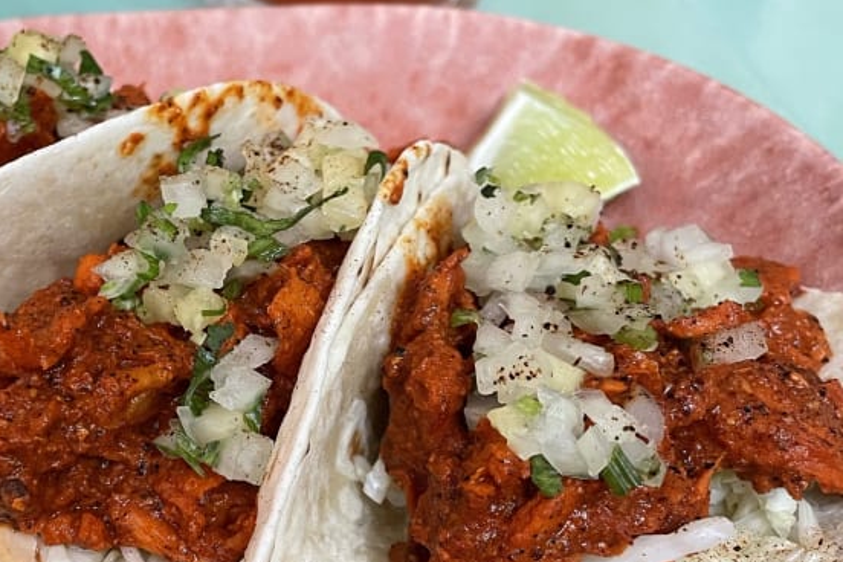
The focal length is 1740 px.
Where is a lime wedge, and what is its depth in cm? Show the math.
Position in the image: (552, 145)
Opposite edges: (490, 125), (639, 174)
Size in the image = sqrt((639 - 490)**2 + (174 - 125)**2) = 157 px
Real size ~ 3.6 cm
Depth = focal length * real size / size in the image = 1740 * 3.6 / 157 = 39.9 cm
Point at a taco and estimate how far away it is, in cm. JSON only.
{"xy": [80, 405], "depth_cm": 32.5}
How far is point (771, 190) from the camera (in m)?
0.386
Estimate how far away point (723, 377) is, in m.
0.325
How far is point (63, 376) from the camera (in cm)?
32.9
